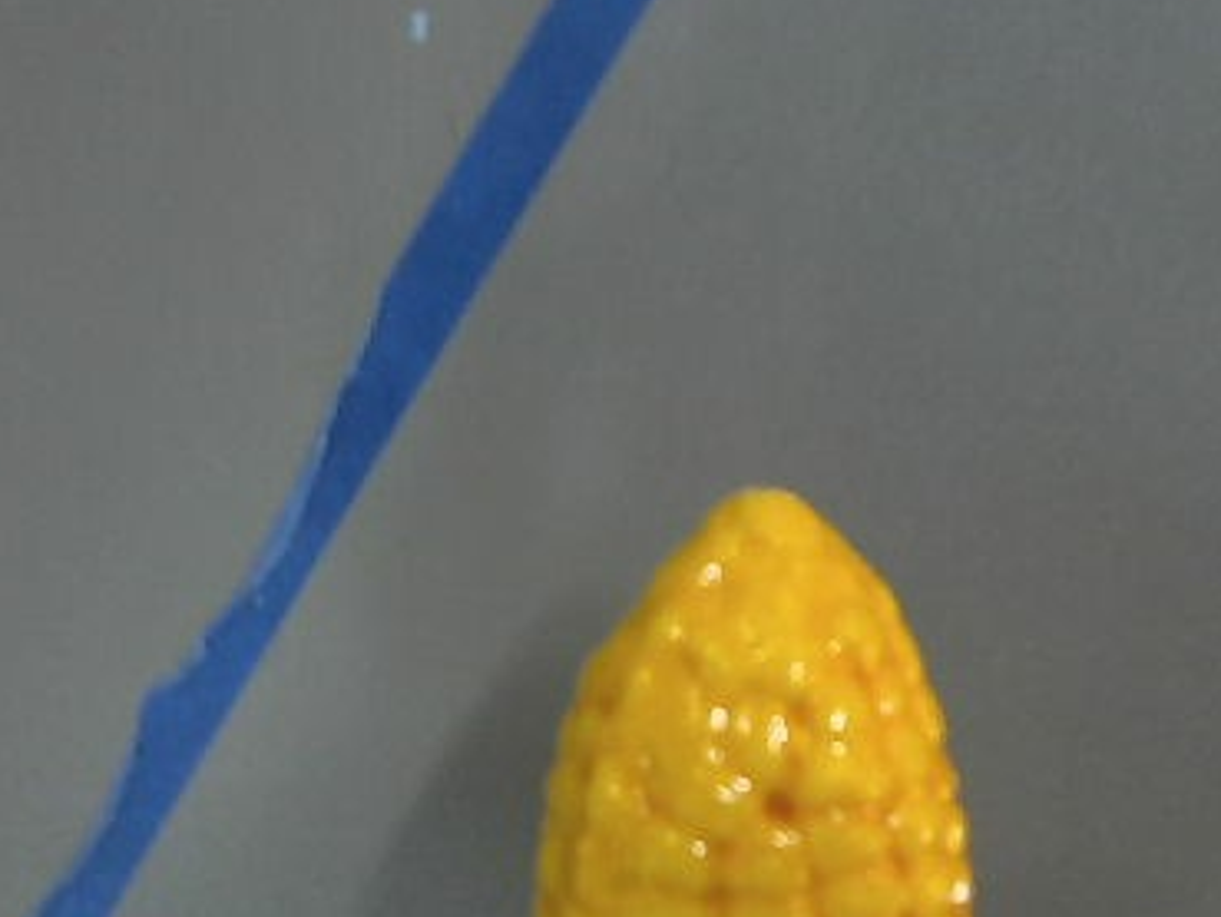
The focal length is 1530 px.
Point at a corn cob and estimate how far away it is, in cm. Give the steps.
Location: (752, 878)
Opposite edges: (544, 854), (964, 854)
Size in the image = 964 - 544 = 420 px
True size ~ 3.7 cm
Distance from the camera = focal length * true size / size in the image = 1530 * 3.7 / 420 = 13.5 cm
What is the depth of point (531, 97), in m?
0.181
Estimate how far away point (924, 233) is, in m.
0.179
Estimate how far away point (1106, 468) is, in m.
0.181
